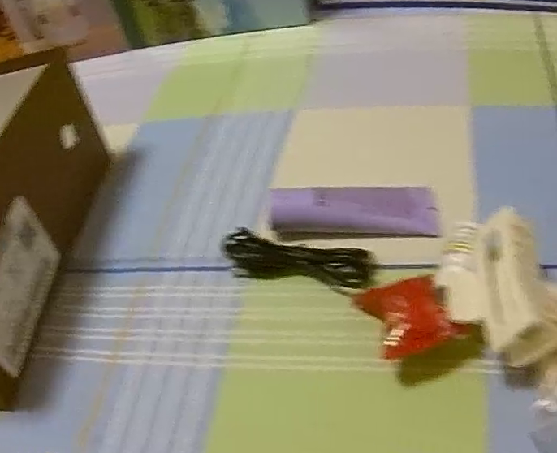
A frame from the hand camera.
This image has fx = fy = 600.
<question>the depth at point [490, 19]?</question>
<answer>57.3 cm</answer>
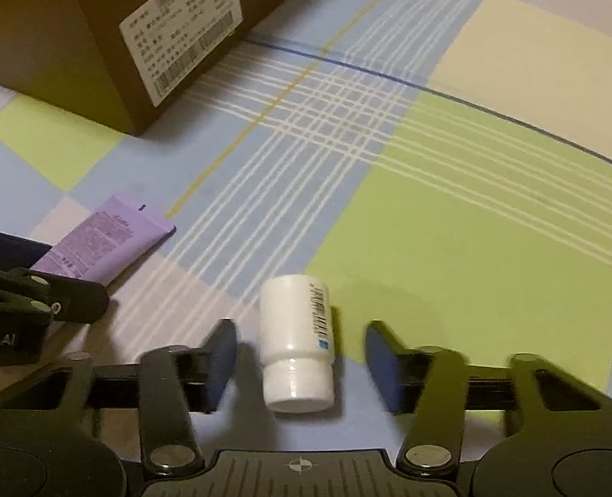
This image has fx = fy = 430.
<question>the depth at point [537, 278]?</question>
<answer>18.1 cm</answer>
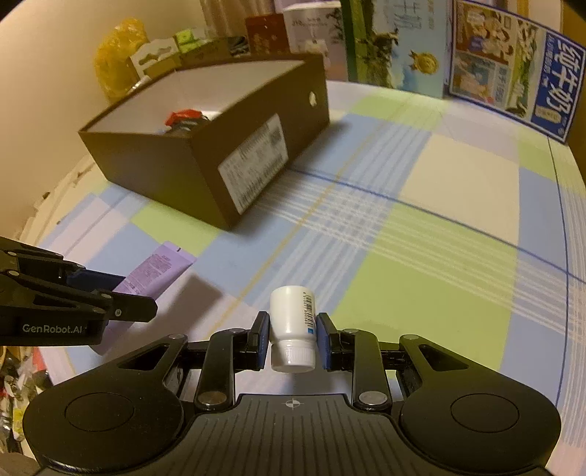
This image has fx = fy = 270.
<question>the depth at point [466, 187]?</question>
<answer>27.1 cm</answer>
